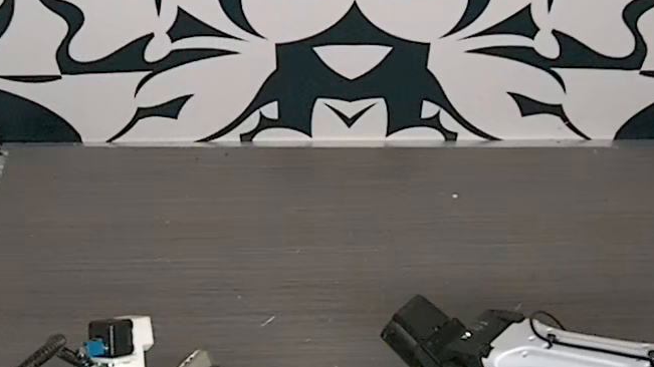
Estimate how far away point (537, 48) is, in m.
1.147
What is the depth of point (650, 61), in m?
1.160
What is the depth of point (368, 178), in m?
1.228
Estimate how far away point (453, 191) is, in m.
1.180
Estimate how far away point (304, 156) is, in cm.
124.8
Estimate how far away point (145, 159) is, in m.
1.223
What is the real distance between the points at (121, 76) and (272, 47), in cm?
24.0
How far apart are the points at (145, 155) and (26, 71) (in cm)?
21.6
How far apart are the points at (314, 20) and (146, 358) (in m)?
0.615
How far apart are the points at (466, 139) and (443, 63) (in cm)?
15.9
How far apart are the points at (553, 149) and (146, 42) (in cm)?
67.3
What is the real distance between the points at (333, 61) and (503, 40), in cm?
25.6
